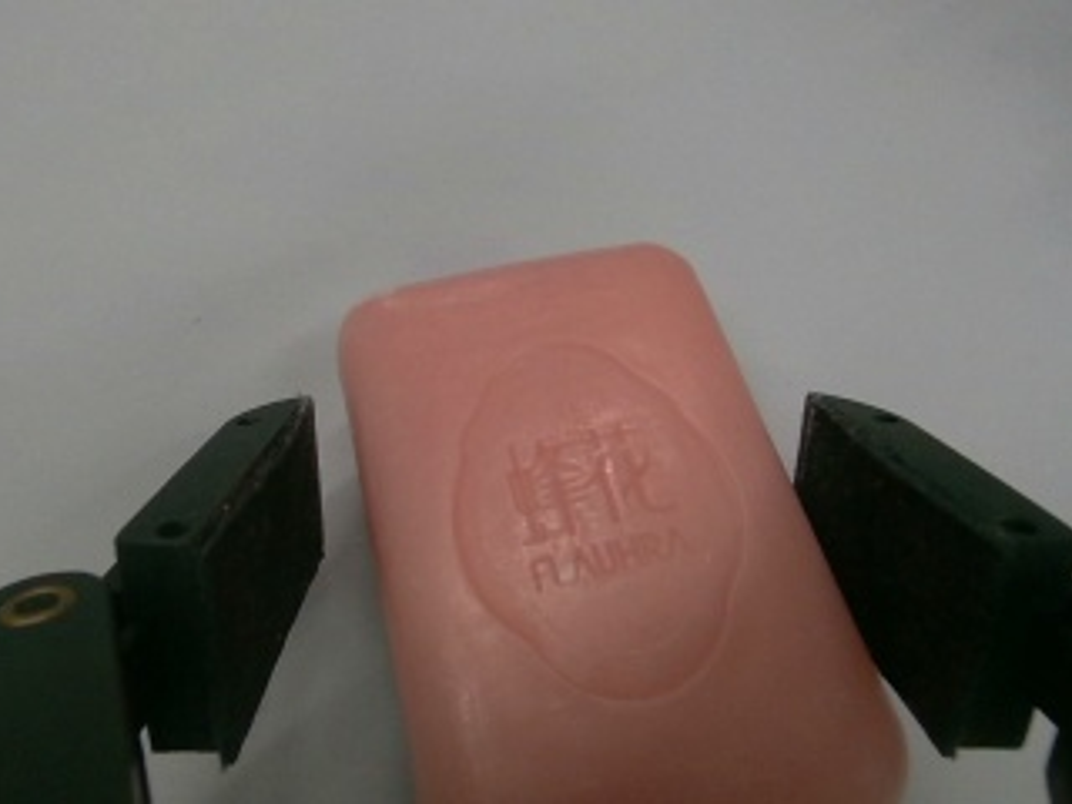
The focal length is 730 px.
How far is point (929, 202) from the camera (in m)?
0.142
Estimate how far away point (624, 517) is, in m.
0.084
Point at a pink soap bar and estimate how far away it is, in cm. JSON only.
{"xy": [631, 661], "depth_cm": 7.7}
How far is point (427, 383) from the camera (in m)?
0.092
